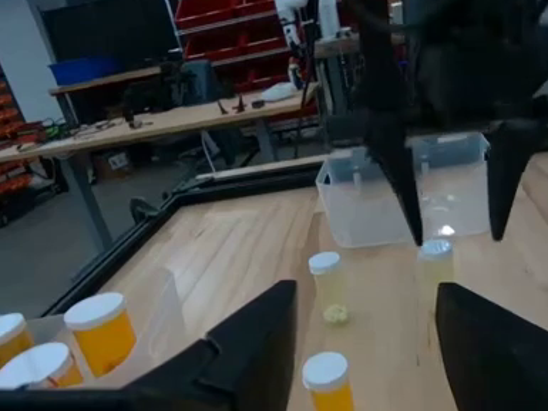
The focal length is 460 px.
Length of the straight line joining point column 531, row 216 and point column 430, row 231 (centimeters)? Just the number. 11.6
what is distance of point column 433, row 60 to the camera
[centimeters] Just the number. 25.9
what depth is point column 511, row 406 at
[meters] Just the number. 0.067
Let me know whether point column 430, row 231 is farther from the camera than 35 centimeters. Yes.
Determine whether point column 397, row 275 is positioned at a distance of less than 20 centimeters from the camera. No.
